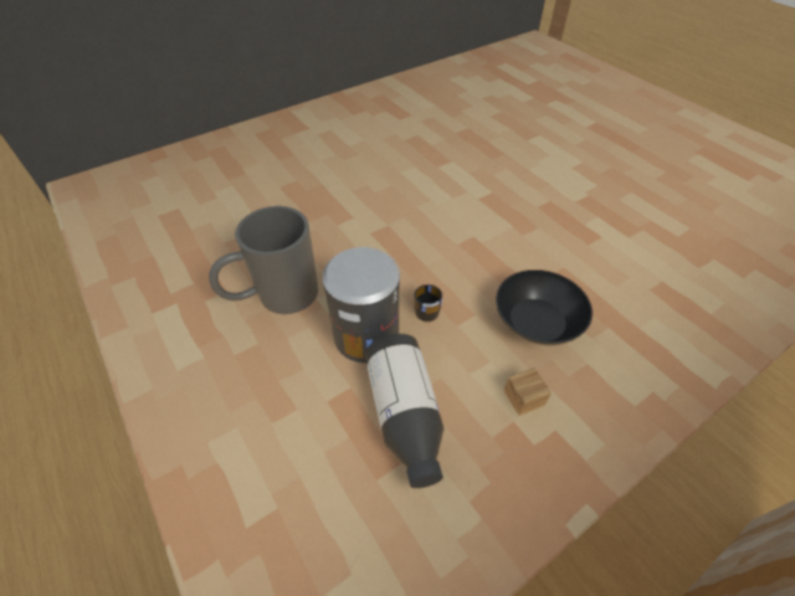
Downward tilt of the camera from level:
50°
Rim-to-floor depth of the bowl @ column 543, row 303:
2.8 centimeters
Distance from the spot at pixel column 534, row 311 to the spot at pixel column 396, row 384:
20.8 centimeters
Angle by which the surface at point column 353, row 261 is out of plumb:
90°
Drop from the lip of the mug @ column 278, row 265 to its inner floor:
9.9 centimeters
